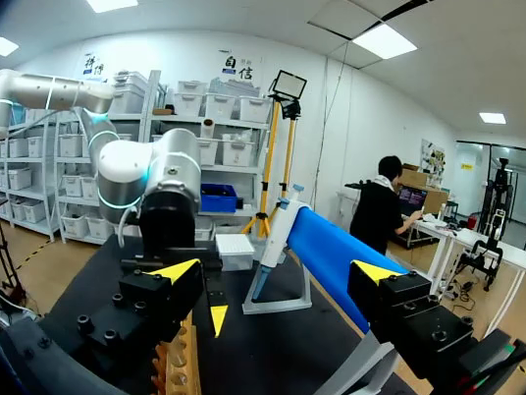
What's the depth to the white box at (254, 108)?
1) 1.8 meters
2) 3.0 meters
1

need width of the white box at (254, 108)
1) 1.8 meters
2) 0.3 meters
3) 0.9 meters
4) 0.5 meters
2

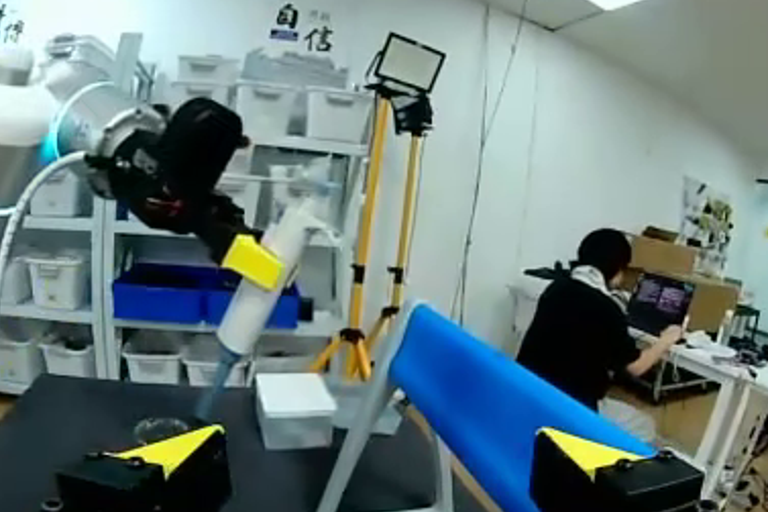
What's the depth to the white box at (296, 406)?
1) 0.6 meters
2) 1.1 meters
1

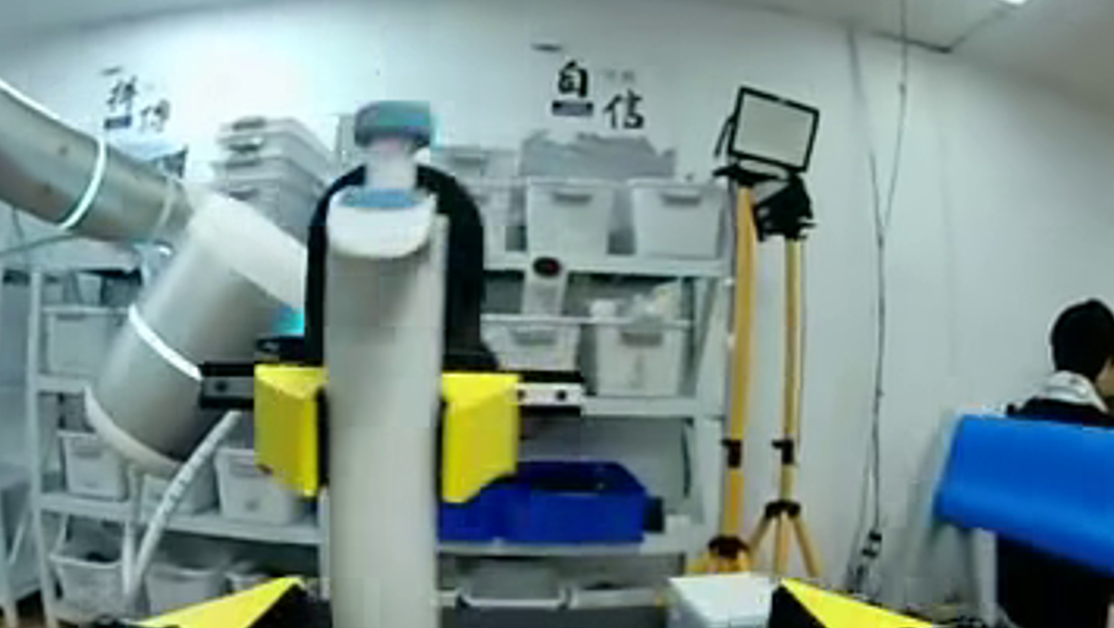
What's the depth to the white box at (569, 211)?
1) 2.9 meters
2) 1.3 meters
3) 2.0 meters
4) 4.3 meters
3

